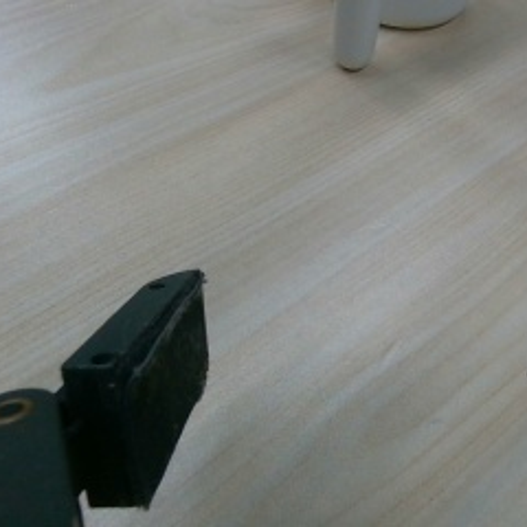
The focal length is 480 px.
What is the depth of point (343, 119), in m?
0.19
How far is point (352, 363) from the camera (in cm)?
13.4
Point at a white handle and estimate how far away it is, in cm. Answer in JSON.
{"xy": [352, 42], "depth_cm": 19.5}
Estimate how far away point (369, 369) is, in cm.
13.4
